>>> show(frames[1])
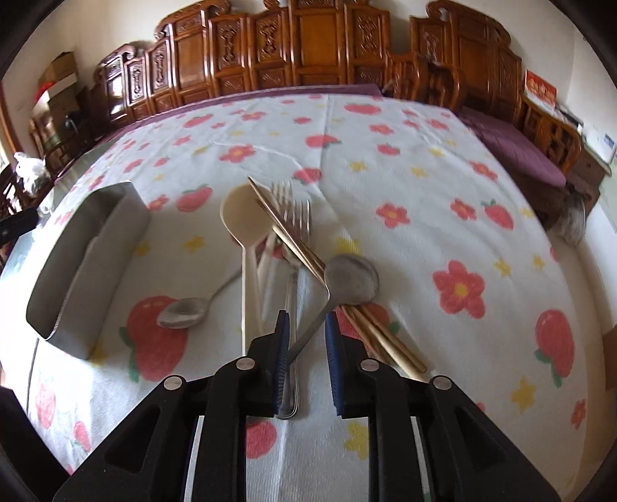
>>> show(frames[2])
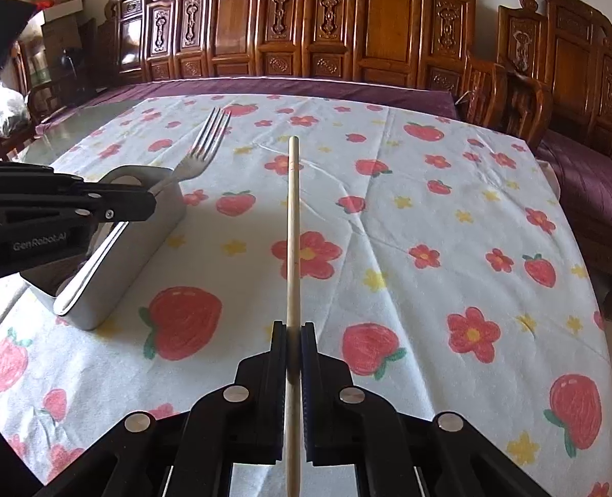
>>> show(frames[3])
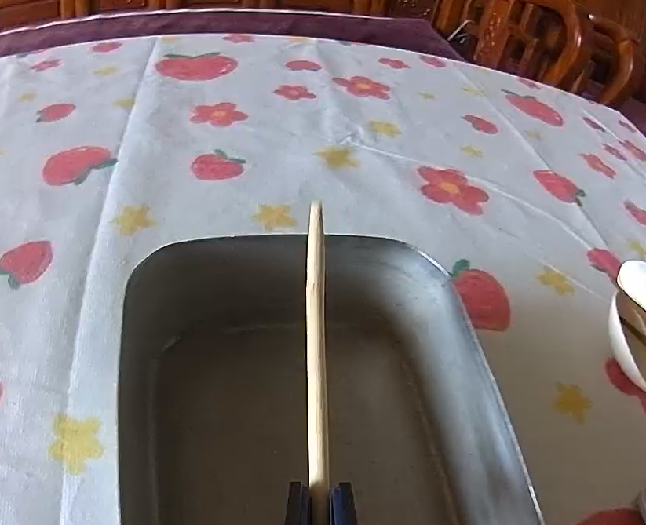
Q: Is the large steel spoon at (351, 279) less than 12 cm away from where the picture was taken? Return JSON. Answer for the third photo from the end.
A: {"result": false}
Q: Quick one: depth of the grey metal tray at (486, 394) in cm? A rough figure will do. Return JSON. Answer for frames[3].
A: {"result_cm": 15}
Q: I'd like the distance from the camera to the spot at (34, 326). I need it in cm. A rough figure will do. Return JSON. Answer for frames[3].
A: {"result_cm": 20}
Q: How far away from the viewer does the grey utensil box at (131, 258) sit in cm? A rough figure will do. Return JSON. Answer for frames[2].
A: {"result_cm": 28}
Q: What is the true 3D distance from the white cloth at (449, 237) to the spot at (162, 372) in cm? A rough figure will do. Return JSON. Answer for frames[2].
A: {"result_cm": 32}
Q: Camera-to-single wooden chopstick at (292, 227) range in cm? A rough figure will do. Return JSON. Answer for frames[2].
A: {"result_cm": 15}
